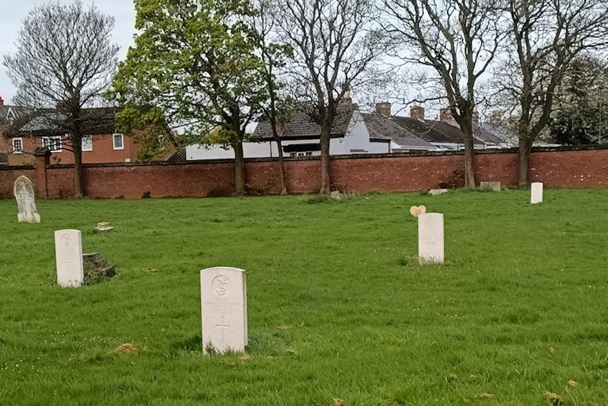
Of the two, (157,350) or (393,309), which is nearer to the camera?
(157,350)

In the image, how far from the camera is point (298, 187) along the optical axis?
1346 inches

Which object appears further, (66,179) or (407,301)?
(66,179)

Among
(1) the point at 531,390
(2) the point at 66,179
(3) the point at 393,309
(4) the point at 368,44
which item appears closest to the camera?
(1) the point at 531,390

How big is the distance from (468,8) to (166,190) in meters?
20.7

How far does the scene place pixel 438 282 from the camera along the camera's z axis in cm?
834

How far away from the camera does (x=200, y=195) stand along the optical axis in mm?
35375

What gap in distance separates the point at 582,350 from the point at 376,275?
13.4ft

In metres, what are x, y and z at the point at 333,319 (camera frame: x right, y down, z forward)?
(0.34, 1.35, 6.57)

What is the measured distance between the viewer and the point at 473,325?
19.6ft

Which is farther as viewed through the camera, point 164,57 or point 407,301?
point 164,57

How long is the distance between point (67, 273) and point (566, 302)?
702 centimetres

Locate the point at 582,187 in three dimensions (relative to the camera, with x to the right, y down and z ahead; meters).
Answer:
(14.15, -0.77, 28.72)

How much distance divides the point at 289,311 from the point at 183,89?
84.3 ft

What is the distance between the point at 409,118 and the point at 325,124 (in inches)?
1125

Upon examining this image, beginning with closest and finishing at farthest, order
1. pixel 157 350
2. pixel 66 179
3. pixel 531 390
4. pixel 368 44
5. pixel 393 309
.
1. pixel 531 390
2. pixel 157 350
3. pixel 393 309
4. pixel 368 44
5. pixel 66 179

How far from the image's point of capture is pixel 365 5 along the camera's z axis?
3128 cm

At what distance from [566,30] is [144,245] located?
23.2 metres

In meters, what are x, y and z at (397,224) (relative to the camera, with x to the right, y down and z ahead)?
(2.48, 0.56, 15.01)

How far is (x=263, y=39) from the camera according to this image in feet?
105

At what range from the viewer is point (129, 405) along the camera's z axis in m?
4.19

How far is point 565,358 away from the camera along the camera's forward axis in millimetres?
4832

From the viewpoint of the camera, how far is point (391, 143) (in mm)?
49875
